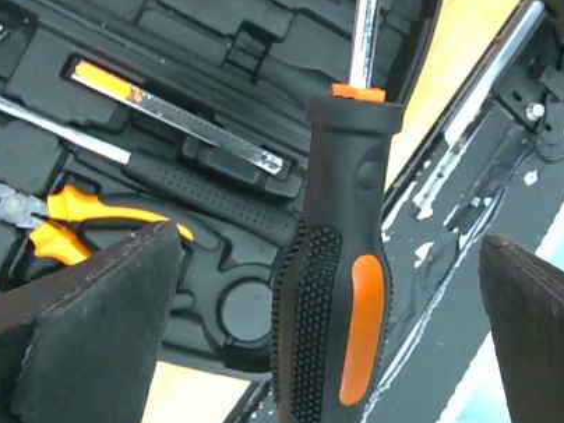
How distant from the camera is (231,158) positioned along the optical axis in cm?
32.0

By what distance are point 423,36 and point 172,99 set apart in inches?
6.66

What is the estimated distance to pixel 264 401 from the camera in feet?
1.167

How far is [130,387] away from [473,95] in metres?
0.350

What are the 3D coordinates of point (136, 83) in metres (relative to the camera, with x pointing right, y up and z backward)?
(-0.081, 0.072, -0.306)

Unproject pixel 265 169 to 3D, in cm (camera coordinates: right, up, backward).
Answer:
(-0.9, 2.5, -32.7)

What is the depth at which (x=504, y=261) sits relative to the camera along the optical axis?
0.120 m

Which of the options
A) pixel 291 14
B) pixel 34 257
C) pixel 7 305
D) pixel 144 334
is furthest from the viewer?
pixel 291 14

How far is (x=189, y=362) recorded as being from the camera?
1.016ft

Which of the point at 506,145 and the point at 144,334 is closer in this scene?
the point at 144,334

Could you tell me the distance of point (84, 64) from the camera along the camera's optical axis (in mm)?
294

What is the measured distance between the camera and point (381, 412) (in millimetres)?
373

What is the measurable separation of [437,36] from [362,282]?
12.19 inches

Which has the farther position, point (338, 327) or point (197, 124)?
point (197, 124)

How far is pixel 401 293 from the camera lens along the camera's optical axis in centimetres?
37.9

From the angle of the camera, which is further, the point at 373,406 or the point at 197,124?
the point at 373,406

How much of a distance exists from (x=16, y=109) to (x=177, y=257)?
191mm

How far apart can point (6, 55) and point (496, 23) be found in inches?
13.18

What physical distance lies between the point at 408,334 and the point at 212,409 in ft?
0.452

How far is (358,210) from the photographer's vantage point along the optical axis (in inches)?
5.04

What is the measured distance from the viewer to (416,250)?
38.3cm

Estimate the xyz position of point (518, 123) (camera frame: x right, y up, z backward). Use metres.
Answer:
(0.184, 0.068, -0.405)

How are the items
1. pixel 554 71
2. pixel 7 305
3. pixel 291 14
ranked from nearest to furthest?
pixel 7 305
pixel 291 14
pixel 554 71
